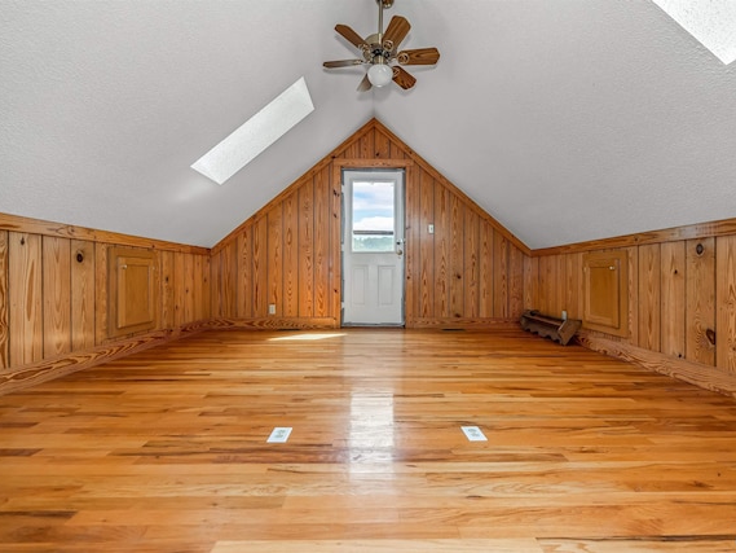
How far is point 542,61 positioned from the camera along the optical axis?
187 cm

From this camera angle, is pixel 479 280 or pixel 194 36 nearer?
pixel 194 36

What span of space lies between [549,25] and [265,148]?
2243 mm

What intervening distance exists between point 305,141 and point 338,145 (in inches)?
29.0

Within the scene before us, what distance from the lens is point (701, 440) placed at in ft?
4.22

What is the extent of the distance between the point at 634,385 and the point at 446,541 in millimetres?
1771

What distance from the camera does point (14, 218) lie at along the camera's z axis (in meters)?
1.85

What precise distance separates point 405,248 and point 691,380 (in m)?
2.73

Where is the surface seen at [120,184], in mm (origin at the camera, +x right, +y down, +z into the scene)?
(-1542, -574, 2193)

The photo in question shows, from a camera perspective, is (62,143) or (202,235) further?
(202,235)

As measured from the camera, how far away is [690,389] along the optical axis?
1.88m

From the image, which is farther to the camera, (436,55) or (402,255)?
(402,255)

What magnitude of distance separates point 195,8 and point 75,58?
541 millimetres

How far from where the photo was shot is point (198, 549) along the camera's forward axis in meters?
0.81

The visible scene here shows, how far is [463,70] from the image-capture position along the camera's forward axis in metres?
2.38

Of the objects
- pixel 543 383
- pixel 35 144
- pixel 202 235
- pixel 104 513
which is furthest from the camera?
pixel 202 235

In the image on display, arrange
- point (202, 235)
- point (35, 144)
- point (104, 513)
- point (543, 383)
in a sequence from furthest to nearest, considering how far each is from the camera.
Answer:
point (202, 235) > point (543, 383) > point (35, 144) > point (104, 513)

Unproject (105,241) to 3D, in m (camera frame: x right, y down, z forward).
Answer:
(-1.88, -0.25, 2.51)

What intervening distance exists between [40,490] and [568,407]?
2.01 metres

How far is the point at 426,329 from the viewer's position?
13.2ft

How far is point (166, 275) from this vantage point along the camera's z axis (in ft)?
10.8

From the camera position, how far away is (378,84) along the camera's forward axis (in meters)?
2.24

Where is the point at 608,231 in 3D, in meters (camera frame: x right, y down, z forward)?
(1.89, -0.35, 2.66)
